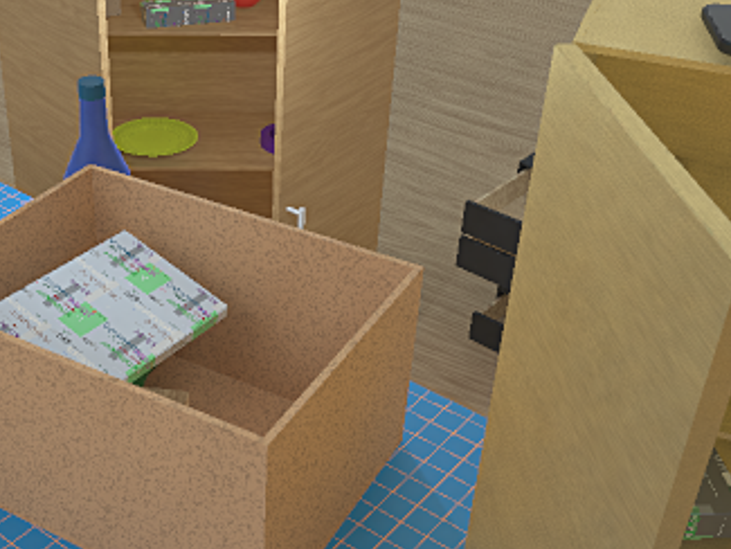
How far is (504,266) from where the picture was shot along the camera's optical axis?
8.011ft

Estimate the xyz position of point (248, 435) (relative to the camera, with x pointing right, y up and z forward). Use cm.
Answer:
(-9.1, -12.4, 82.6)

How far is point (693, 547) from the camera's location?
88.5 cm

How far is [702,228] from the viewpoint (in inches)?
19.94

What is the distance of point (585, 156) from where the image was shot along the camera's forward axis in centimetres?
64.1

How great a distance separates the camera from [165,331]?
3.475 feet

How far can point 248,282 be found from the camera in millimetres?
1151

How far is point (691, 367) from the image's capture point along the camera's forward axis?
1.704 ft

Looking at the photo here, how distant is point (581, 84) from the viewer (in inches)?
25.44

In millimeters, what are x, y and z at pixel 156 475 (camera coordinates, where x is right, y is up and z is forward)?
(-177, -169, 897)

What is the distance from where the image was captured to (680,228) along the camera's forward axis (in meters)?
0.53

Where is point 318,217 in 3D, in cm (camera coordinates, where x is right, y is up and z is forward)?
(-9.5, 10.9, 208.0)

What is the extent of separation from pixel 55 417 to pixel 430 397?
1.522ft
